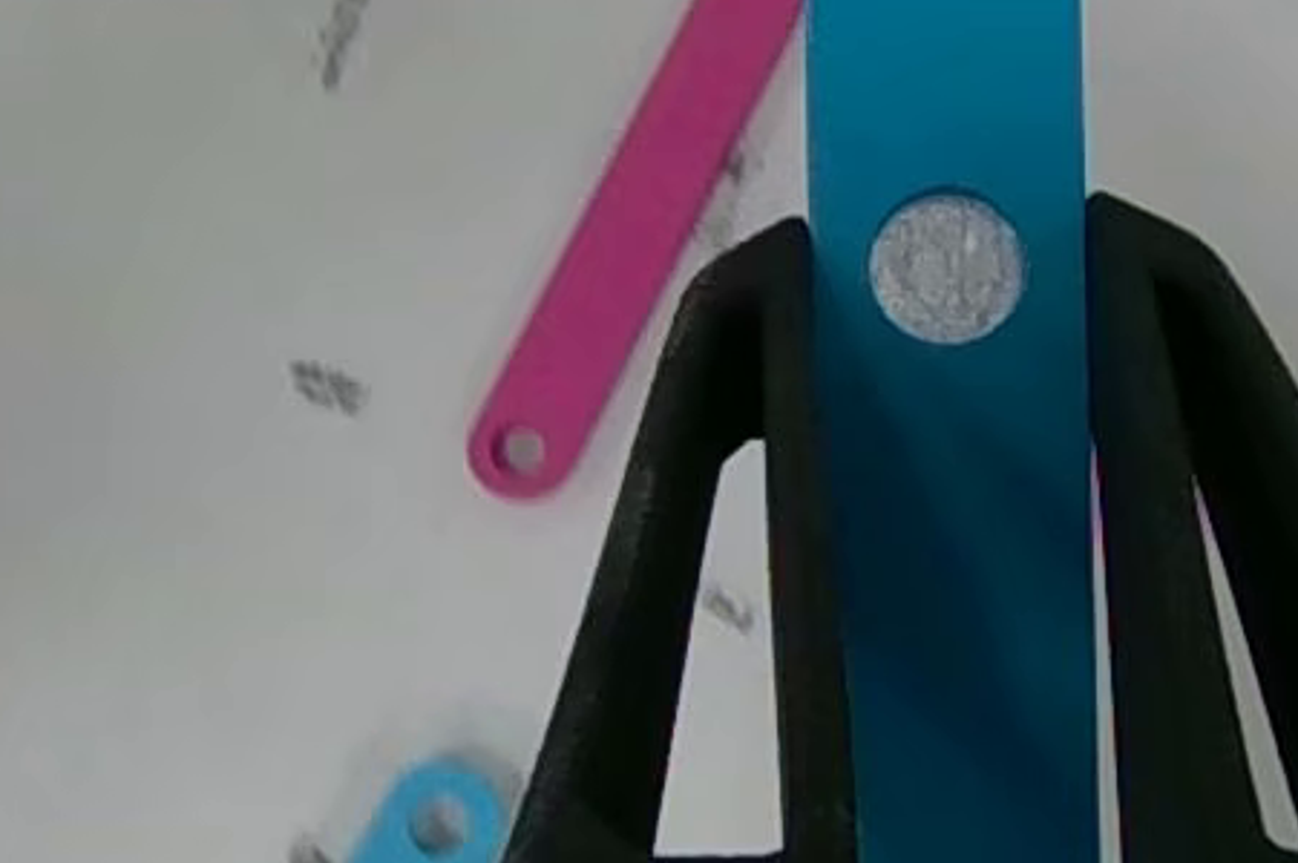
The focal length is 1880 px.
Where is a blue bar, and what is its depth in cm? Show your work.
Location: (945, 251)
Edge pixels: (814, 284), (1082, 277)
Apparent size = sqrt((1082 - 814)^2 + (284 - 277)^2) = 268 px
Actual size ≈ 1.8 cm
Depth = focal length * actual size / apparent size = 1880 * 1.8 / 268 = 12.6 cm
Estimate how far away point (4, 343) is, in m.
0.328
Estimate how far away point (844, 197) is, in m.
0.131
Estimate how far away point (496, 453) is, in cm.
31.9
